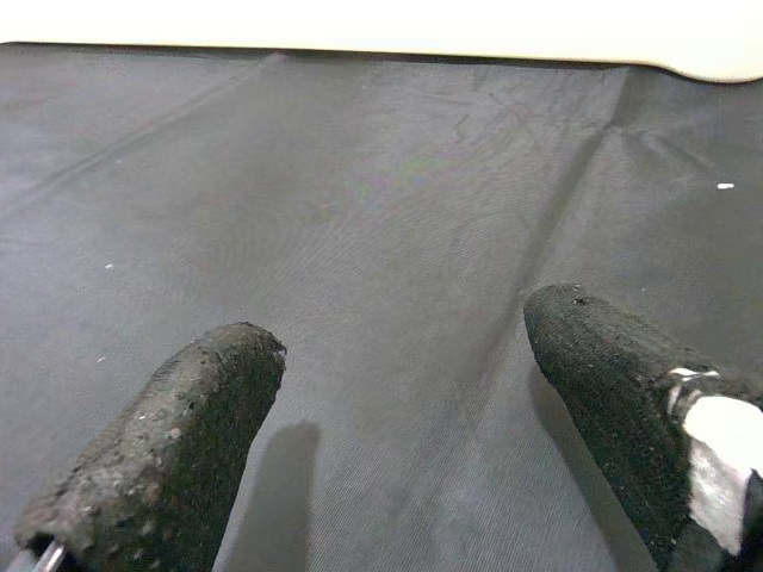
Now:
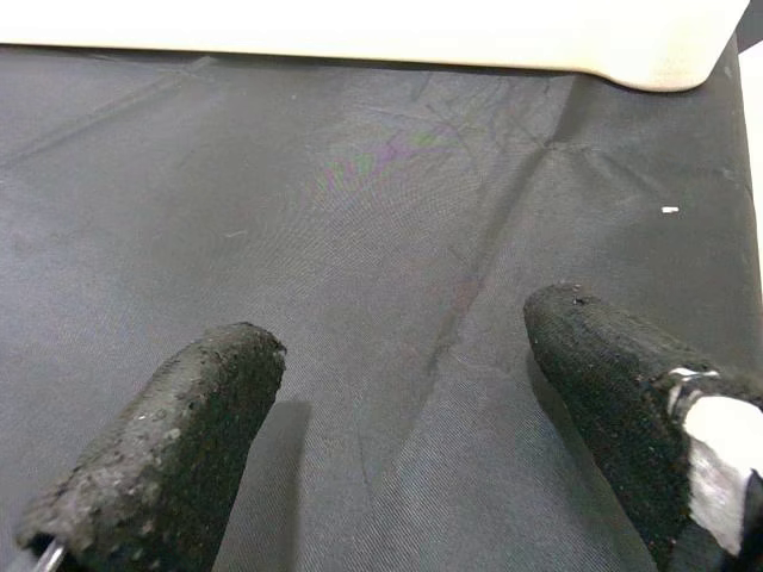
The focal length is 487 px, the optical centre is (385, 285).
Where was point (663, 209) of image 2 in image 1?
[718, 185]
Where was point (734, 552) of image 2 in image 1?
on the gripper
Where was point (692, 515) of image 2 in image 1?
on the gripper
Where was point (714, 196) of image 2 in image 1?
out of view
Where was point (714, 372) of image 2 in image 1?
on the gripper
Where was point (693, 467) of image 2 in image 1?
on the gripper
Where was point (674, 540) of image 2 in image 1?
on the gripper
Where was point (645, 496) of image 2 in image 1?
on the gripper
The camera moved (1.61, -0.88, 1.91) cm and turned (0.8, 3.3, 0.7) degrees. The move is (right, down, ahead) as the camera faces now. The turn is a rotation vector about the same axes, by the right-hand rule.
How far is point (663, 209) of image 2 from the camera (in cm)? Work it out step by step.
In image 1: (718, 185)
Lens distortion: small
Corrected for the turn = (718, 185) rotated by (-0.8, -3.3, -0.7) degrees = (676, 192)
Disparity in y = 192 - 209 = -17 px
Pixels from centre = 192 - 285 = -93 px
Depth = (focal length × move down - pixels from centre × move ahead) / disparity = (487 × (-0.88) - (-93) × 1.91) / (-17) = (-428.56 - (-177.63)) / (-17) = -250.93 / (-17) = 14.8 cm
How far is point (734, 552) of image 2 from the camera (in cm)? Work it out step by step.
In image 1: it moves with the camera, so can't triangulate
Depth ≈ 5.5 cm
